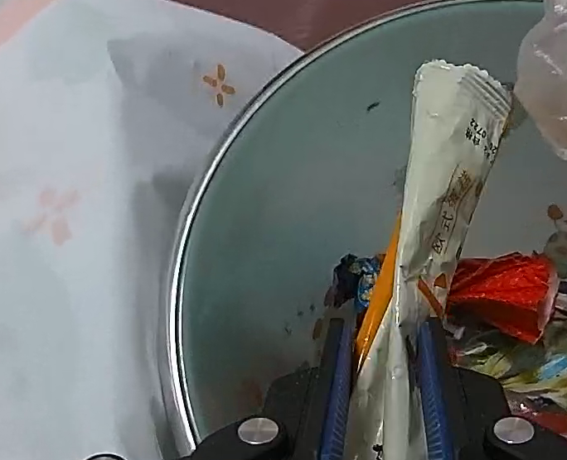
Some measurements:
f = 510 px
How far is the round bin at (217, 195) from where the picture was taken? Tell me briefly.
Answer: Maybe 0.15 m.
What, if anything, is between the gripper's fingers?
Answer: A long, pale wrapper
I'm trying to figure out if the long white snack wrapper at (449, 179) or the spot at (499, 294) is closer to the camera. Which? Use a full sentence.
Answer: It looks like the long white snack wrapper is nearer.
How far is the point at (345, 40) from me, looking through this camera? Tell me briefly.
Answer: The depth is 0.17 m.
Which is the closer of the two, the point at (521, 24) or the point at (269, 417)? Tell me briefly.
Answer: Going with the point at (269, 417).
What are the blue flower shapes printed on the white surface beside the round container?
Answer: The flower shapes on the white surface are orange or pinkish, not blue.
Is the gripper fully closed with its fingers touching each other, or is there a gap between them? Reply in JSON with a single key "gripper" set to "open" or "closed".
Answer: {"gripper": "open"}
